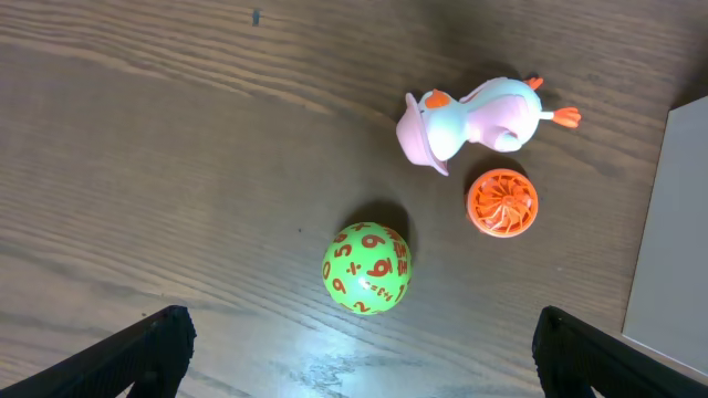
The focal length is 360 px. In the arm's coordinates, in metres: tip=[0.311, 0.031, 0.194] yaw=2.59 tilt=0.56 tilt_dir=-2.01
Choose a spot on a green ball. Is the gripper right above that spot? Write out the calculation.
Green ball: pixel (367, 266)
Spot straight below the gripper: (368, 271)
Error right in the picture ~ -0.001 m
Error up in the picture ~ 0.003 m
Picture right, in the arm's axes = (cos(yaw), sin(yaw)) = (cos(2.59), sin(2.59)) = (-0.852, 0.524)
Picture up, in the arm's axes = (-sin(yaw), cos(yaw)) = (-0.524, -0.852)
Move = error right * picture right + error up * picture up = -0.001 * (-0.852, 0.524) + 0.003 * (-0.524, -0.852) = (-0.001, -0.003) m
Target = tip + move = (0.311, 0.031) + (-0.001, -0.003) = (0.310, 0.028) m
Length of the move = sqrt((-0.001)**2 + (-0.003)**2) = 0.003 m
Lined up (within 0.02 m)? 0.003 < 0.02, so yes
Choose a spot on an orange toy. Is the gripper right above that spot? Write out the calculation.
Orange toy: pixel (502, 197)
Spot straight below the gripper: (368, 271)
Error right in the picture ~ 0.099 m
Error up in the picture ~ 0.054 m
Picture right, in the arm's axes = (cos(yaw), sin(yaw)) = (cos(2.59), sin(2.59)) = (-0.852, 0.524)
Picture up, in the arm's axes = (-sin(yaw), cos(yaw)) = (-0.524, -0.852)
Move = error right * picture right + error up * picture up = 0.099 * (-0.852, 0.524) + 0.054 * (-0.524, -0.852) = (-0.113, 0.006) m
Target = tip + move = (0.311, 0.031) + (-0.113, 0.006) = (0.198, 0.037) m
Length of the move = sqrt((-0.113)**2 + 0.006**2) = 0.113 m
Lined up (within 0.02 m)? 0.113 >= 0.02, so no
